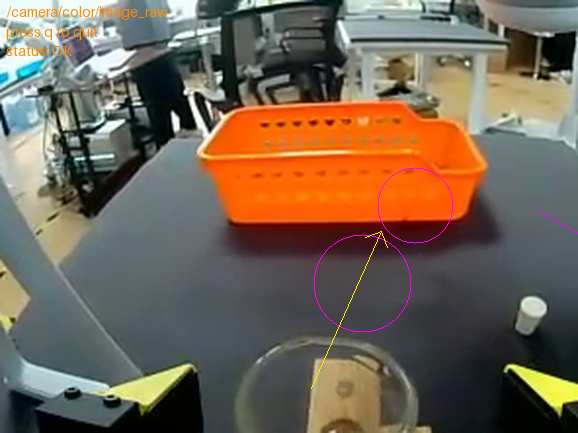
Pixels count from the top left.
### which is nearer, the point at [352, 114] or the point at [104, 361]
point at [104, 361]

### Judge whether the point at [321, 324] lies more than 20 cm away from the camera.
yes

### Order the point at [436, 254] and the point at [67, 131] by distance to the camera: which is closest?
point at [436, 254]

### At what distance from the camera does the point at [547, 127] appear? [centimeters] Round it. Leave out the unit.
215

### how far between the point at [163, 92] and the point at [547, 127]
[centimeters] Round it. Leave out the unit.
239

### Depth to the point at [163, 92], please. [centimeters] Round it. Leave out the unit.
242

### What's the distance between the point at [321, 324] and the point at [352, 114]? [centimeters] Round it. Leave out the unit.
29

